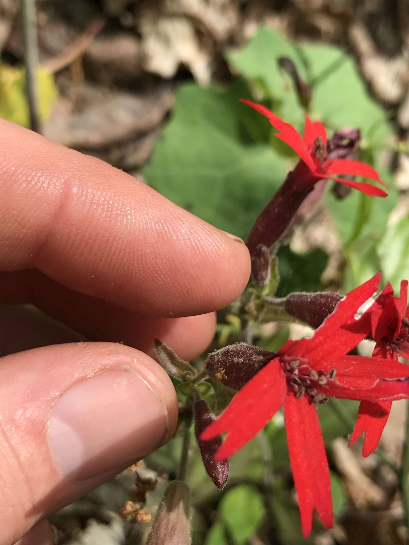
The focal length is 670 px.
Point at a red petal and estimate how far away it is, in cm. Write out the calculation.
Location: (308, 460)
Opposite edges: (290, 392), (325, 527)
Apparent span = √((325 - 290)² + (527 - 392)²) = 139 px
Actual span ≈ 1.5 cm
Depth = focal length · actual span / apparent span = 670 · 1.5 / 139 = 7.2 cm
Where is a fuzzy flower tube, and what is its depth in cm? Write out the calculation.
Location: (305, 175)
Opposite edges: (248, 248), (335, 139)
Apparent span = √((335 - 248)² + (248 - 139)²) = 139 px
Actual span ≈ 1.9 cm
Depth = focal length · actual span / apparent span = 670 · 1.9 / 139 = 9.2 cm
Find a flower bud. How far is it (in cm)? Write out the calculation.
Location: (209, 445)
Opposite edges: (197, 400), (220, 489)
Apparent span = √((220 - 197)² + (489 - 400)²) = 92 px
Actual span ≈ 1.1 cm
Depth = focal length · actual span / apparent span = 670 · 1.1 / 92 = 8.0 cm
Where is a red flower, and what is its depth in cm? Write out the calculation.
Location: (319, 154)
Opposite edges: (242, 99), (386, 195)
Apparent span = √((386 - 242)² + (195 - 99)²) = 173 px
Actual span ≈ 2.3 cm
Depth = focal length · actual span / apparent span = 670 · 2.3 / 173 = 8.9 cm
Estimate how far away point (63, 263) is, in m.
0.09
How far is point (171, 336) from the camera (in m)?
0.10
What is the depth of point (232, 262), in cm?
9.0
